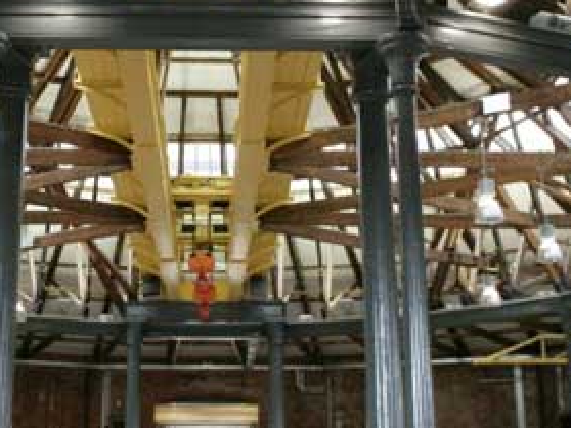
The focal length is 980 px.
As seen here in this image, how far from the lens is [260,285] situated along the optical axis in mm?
21056

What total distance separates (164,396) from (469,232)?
35.0 feet

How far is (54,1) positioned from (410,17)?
312cm

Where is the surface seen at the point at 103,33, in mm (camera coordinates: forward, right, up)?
(8507, -1608, 1581)

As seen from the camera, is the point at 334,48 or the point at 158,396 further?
the point at 158,396

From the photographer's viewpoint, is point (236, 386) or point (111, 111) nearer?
point (111, 111)

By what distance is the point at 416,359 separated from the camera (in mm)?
7829

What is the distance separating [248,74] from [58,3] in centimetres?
225

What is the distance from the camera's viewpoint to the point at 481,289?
19.2 metres

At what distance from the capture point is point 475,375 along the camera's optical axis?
89.9 ft

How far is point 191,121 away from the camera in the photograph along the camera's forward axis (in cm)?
1963

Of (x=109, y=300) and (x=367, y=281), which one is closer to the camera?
(x=367, y=281)

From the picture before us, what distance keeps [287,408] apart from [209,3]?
20425mm

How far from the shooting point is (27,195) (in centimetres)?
1403

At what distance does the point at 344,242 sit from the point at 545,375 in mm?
12631

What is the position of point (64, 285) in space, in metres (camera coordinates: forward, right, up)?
(23.76, -5.47, -1.77)

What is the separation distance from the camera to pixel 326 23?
8.69m

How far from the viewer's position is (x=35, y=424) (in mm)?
26763

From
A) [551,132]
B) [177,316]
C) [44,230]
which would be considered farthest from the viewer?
[44,230]

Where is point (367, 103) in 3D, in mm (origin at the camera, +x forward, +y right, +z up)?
(8848, 717, 988)

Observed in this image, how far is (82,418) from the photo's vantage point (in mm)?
27266

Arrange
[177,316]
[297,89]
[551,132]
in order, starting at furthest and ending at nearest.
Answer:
1. [177,316]
2. [551,132]
3. [297,89]

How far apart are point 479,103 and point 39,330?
1285cm
